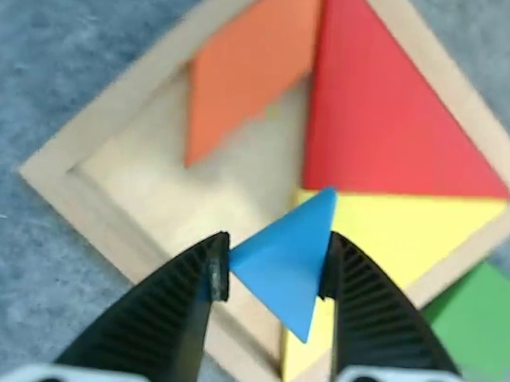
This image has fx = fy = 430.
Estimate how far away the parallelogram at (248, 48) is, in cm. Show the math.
Real size: about 2.5 cm
Opposite edges: (227, 23), (284, 90)
Size in pixels = sqrt((284 - 227)^2 + (90 - 23)^2) = 88 px
Distance from the camera = focal length * real size / size in pixels = 430 * 2.5 / 88 = 12.2 cm
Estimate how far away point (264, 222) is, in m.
0.14
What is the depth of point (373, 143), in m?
0.13
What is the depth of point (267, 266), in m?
0.11
